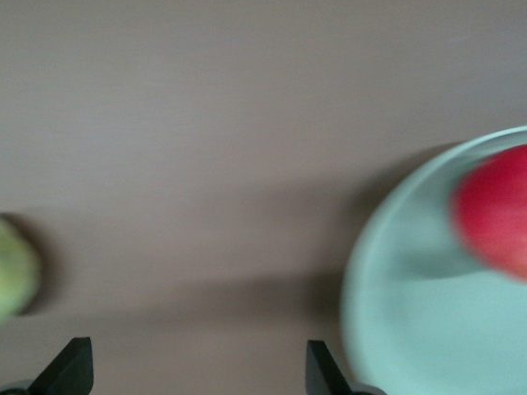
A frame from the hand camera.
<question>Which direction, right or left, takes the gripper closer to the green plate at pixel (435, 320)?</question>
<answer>Right</answer>
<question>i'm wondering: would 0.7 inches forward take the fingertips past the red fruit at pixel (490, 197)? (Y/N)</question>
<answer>N</answer>
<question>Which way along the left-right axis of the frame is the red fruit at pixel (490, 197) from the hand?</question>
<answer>Right</answer>
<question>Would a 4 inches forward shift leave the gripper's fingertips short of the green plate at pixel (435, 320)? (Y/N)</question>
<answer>N</answer>
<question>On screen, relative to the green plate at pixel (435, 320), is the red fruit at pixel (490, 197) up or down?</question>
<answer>Up</answer>
